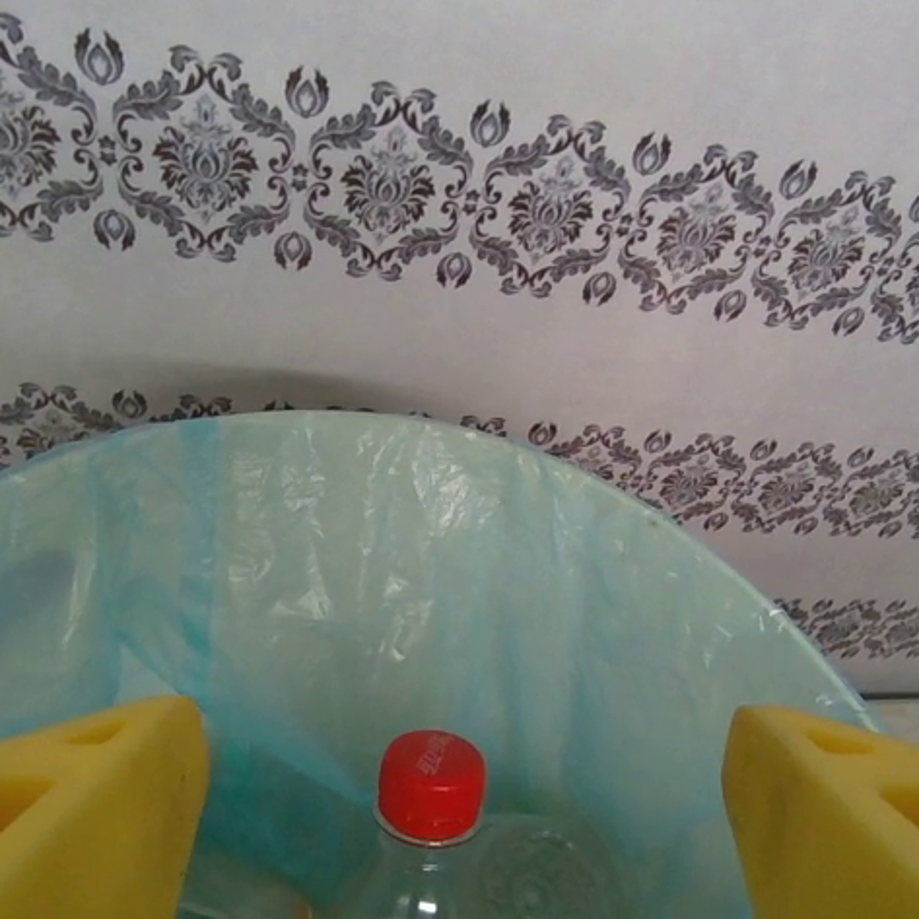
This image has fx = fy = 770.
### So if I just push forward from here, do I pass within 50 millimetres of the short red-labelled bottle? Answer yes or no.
No.

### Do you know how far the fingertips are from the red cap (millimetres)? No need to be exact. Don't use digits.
One hundred thirty millimetres.

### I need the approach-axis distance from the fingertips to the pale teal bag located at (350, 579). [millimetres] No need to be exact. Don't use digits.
One hundred thirty-eight millimetres.

